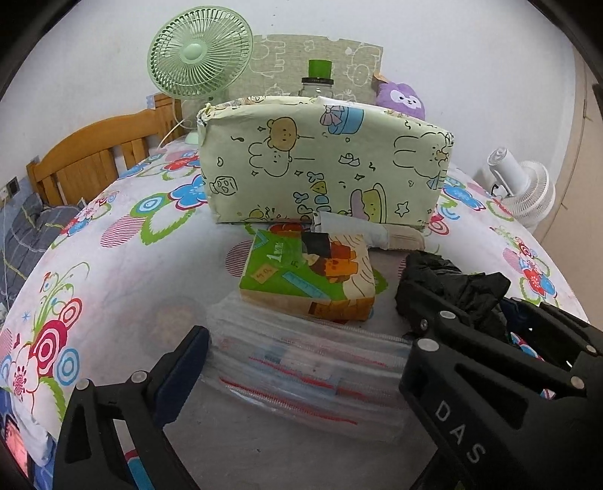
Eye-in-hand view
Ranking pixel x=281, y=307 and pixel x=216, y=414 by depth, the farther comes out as pixel x=281, y=307.
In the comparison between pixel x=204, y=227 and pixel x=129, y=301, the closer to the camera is pixel x=129, y=301.
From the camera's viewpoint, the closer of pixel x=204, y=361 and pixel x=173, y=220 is pixel x=204, y=361.
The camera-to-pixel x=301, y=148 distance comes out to 14.4 cm.
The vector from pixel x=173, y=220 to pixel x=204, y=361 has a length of 15.9 cm.
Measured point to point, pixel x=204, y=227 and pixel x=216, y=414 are 15.2 cm apart.
